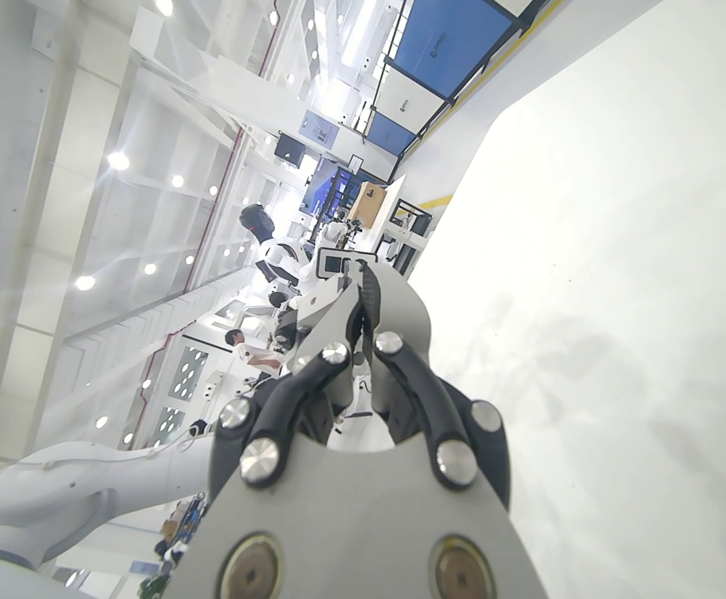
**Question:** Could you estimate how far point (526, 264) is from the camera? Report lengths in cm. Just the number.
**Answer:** 29.3

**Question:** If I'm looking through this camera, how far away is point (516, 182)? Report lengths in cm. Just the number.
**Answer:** 36.9

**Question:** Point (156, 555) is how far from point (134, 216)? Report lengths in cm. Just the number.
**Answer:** 487.1

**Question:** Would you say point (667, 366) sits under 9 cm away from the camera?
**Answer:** no

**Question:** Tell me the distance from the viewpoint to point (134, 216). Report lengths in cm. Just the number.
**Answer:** 334.9

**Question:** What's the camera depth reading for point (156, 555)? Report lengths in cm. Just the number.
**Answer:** 363.4

